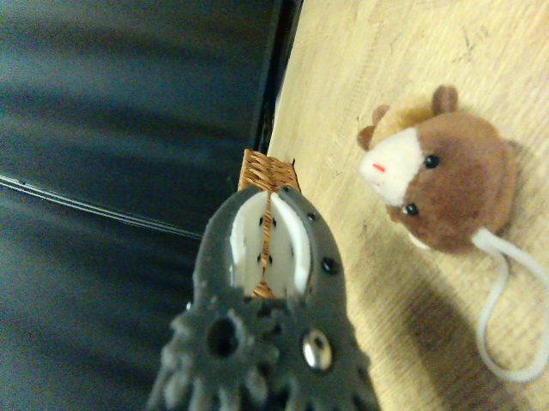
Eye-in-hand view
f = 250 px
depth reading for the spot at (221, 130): 23.3 in
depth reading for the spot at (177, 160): 24.4 in
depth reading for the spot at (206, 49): 20.8 in
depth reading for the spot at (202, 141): 23.7 in
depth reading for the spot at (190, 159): 24.4 in
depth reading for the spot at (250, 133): 23.5 in
